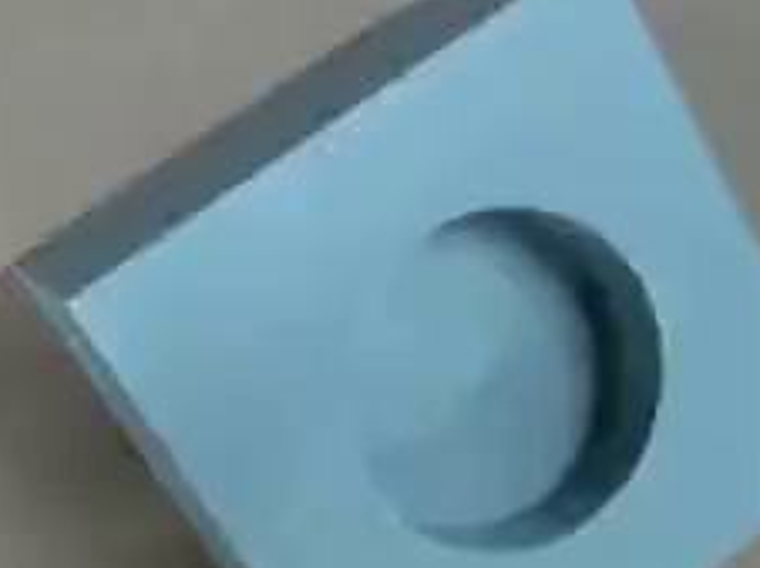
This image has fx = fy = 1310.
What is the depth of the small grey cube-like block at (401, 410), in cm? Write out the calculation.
True size ≈ 9.2 cm
Edge pixels: (209, 543), (724, 188)
Size in pixels = √((724 - 209)² + (543 - 188)²) = 625 px
Depth = focal length × true size / size in pixels = 1310 × 9.2 / 625 = 19.3 cm
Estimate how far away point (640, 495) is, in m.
0.20
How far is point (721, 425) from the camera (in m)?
0.20
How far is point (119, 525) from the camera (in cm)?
25.2
